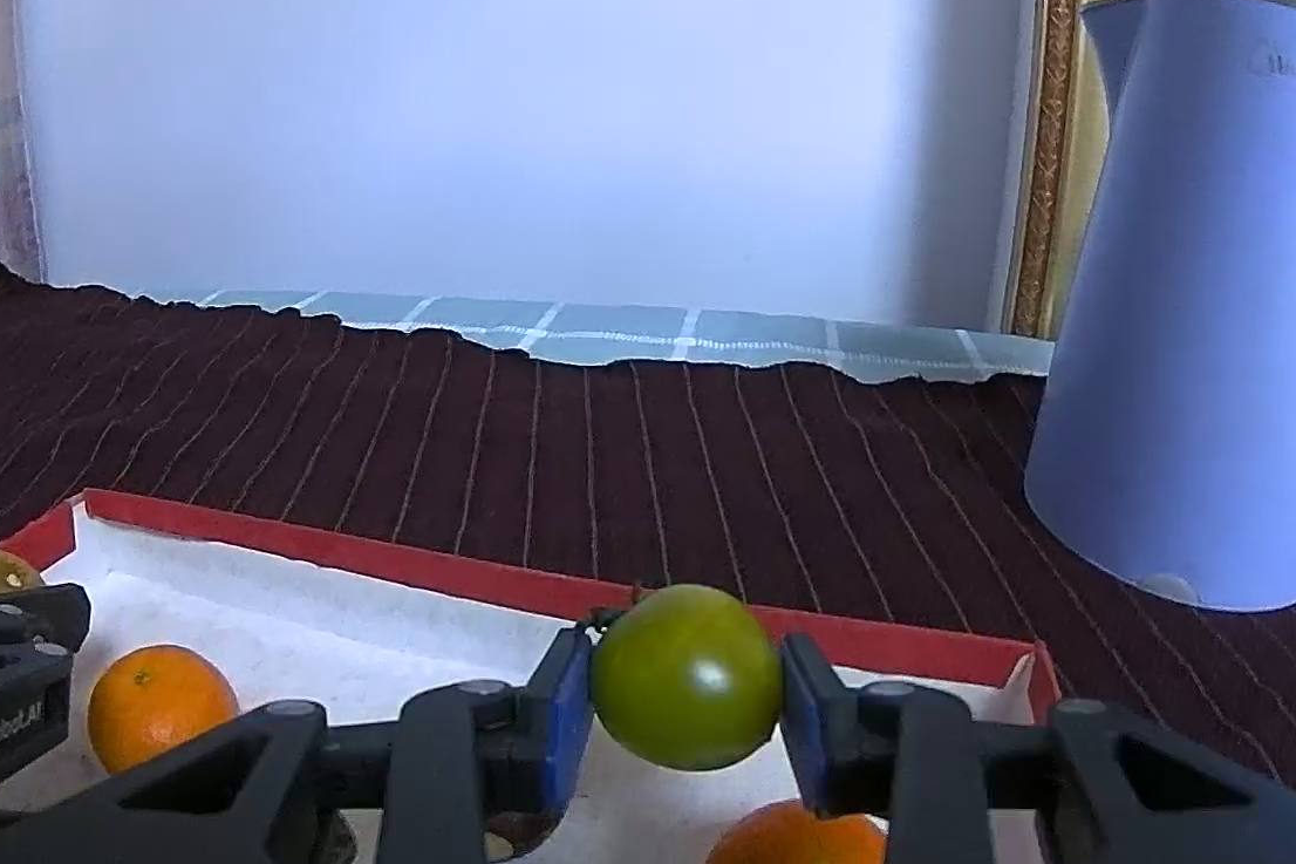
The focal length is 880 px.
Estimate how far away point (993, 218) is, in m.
0.72
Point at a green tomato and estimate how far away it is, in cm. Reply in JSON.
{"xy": [686, 673], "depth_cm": 12.7}
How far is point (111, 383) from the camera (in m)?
0.43
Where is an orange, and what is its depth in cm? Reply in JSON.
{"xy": [164, 694], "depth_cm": 18.2}
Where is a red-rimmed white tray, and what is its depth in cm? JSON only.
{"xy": [353, 625], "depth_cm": 24.7}
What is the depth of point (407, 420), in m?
0.40
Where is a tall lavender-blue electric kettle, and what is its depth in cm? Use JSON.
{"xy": [1226, 403], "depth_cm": 27.0}
